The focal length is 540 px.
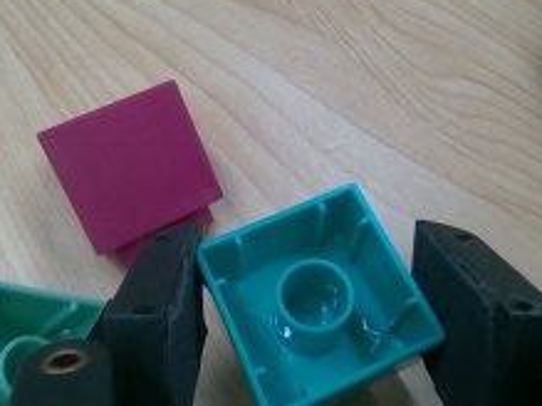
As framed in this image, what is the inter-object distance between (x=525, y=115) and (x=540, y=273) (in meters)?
0.052

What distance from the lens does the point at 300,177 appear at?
0.469 ft

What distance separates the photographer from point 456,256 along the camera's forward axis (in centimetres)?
8.3

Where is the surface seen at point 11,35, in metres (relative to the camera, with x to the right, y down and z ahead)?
(-0.083, -0.054, 0.173)

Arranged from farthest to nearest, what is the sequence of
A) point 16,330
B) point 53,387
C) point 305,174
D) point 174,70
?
point 174,70 → point 305,174 → point 16,330 → point 53,387

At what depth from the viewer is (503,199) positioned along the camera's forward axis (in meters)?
0.140

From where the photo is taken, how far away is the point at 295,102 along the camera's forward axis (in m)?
0.158

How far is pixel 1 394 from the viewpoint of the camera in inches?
2.92

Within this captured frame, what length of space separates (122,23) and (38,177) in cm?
6.4

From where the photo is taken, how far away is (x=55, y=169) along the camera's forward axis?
0.365 ft

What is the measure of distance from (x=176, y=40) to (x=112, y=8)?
0.028 meters

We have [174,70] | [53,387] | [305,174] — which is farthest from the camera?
[174,70]

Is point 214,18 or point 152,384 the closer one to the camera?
point 152,384

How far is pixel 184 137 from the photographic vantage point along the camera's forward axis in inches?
4.56

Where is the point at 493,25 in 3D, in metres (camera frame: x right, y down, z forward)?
(0.073, -0.058, 0.179)

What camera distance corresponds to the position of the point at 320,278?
0.293ft

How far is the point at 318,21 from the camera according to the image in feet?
0.586

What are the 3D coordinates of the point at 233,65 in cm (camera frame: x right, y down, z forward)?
(-1.1, -4.2, 16.6)

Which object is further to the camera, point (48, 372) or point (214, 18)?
point (214, 18)

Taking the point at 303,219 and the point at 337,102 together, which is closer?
the point at 303,219

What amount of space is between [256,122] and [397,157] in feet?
0.132

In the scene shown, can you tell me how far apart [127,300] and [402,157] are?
0.316 feet

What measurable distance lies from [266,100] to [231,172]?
2.8 centimetres
